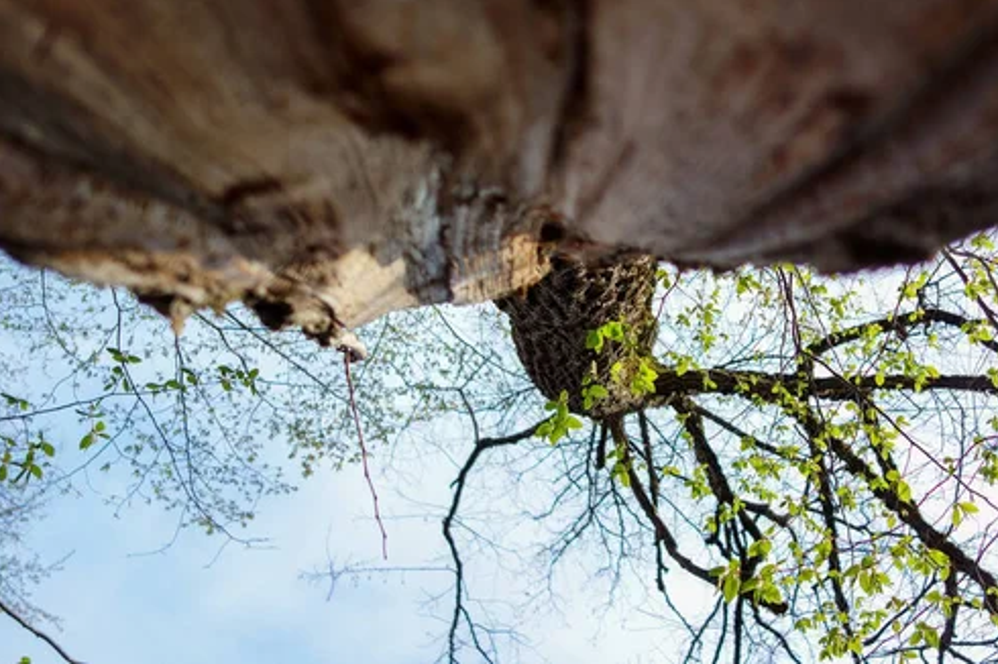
Query: What is the distance between the camera and the thin twig at (363, 449)?
Options: 38.5 inches | 80.0 inches
Result: 38.5 inches
